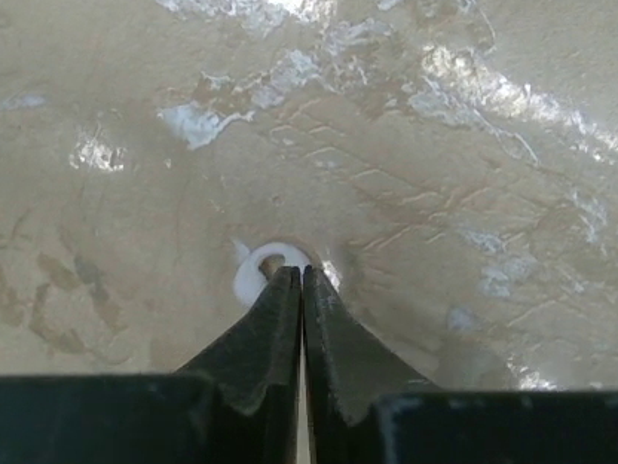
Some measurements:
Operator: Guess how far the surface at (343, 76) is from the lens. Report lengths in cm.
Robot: 18.9
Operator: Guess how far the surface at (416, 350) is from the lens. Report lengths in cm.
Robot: 19.5
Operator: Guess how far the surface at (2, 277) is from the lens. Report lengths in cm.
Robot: 22.5
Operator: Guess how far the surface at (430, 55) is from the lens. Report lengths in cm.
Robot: 18.3
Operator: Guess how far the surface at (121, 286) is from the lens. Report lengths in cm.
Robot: 21.5
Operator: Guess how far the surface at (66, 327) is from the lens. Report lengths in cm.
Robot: 22.2
